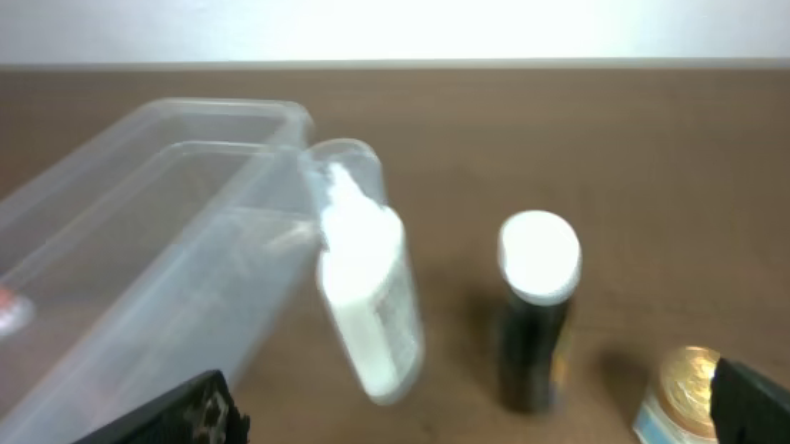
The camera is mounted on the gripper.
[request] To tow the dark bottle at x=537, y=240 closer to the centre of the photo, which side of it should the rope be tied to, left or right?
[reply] left
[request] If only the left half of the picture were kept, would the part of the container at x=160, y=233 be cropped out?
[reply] no
